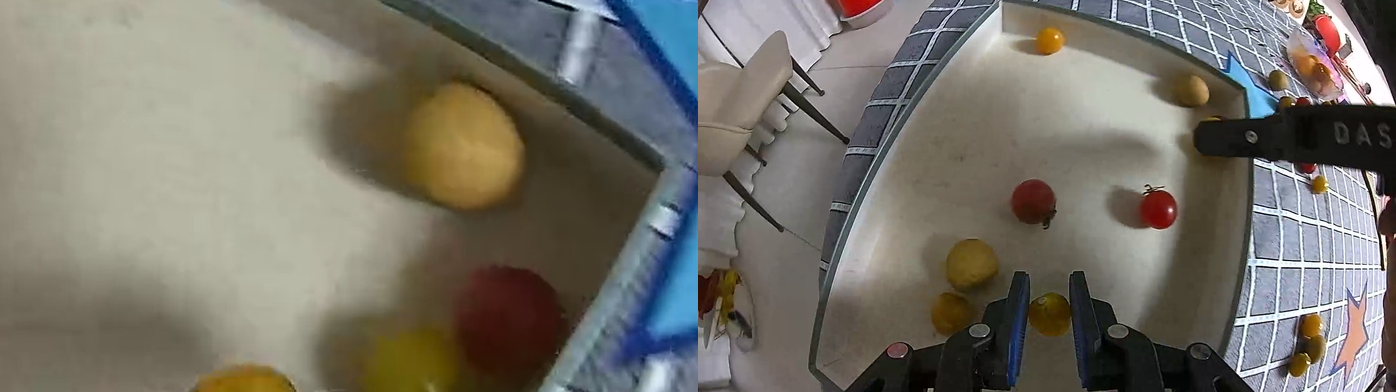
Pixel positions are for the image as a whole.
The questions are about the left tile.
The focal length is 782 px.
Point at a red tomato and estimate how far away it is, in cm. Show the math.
Position in the image: (512, 322)
Edges: (476, 371), (538, 274)
Apparent span = sqrt((538 - 476)^2 + (371 - 274)^2) = 115 px
Physical span ≈ 2.1 cm
Distance = focal length * physical span / apparent span = 782 * 2.1 / 115 = 14.3 cm
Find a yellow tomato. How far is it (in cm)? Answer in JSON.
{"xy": [414, 378], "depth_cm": 14.0}
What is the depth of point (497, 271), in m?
0.141
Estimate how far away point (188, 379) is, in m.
0.172
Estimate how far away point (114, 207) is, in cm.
18.7
